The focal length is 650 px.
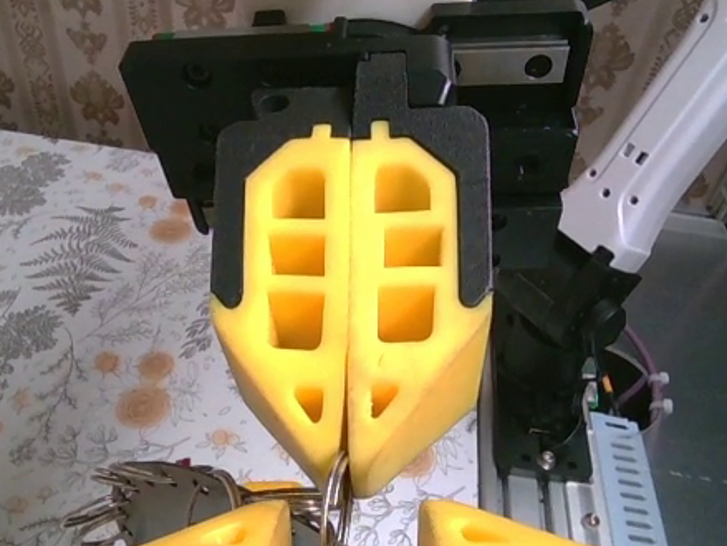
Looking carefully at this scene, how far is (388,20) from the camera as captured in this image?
5.89 inches

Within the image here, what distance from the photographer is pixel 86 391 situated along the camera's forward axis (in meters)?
0.49

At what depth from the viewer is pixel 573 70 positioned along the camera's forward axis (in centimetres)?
14.8

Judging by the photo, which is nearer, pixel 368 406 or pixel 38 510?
pixel 368 406

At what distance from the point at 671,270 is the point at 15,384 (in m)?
0.63

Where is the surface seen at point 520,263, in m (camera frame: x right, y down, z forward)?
(0.043, -0.002, 0.180)

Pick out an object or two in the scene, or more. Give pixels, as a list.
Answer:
- keyring (338, 522)

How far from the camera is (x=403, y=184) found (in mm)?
125

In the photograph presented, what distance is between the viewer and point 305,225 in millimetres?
118

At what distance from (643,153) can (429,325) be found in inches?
13.87

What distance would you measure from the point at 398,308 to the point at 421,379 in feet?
0.05

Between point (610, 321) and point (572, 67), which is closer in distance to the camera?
point (572, 67)

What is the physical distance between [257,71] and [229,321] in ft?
0.19

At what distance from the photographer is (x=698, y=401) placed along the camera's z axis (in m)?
0.55

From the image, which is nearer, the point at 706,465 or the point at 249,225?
the point at 249,225

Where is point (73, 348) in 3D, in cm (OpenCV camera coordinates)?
(-23.6, 6.1, 51.5)

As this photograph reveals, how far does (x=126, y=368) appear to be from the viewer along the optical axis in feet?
1.66

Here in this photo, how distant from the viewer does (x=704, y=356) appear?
1.944ft
